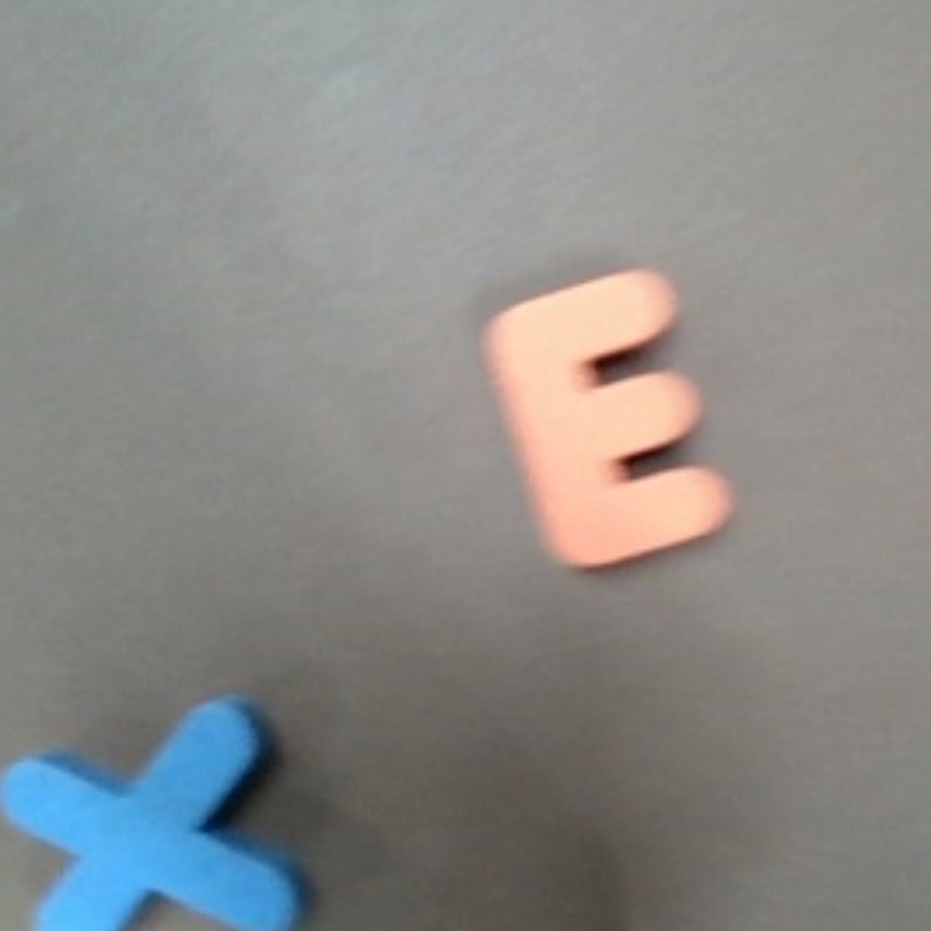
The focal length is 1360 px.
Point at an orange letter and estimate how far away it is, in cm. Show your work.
Position in the image: (572, 425)
Opposite edges: (570, 290), (644, 552)
Size in the image = √((644 - 570)² + (552 - 290)²) = 272 px
True size ≈ 3.1 cm
Depth = focal length × true size / size in the image = 1360 × 3.1 / 272 = 15.5 cm
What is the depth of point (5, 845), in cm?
17.0
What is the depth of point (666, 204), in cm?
16.2
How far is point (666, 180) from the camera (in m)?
0.162
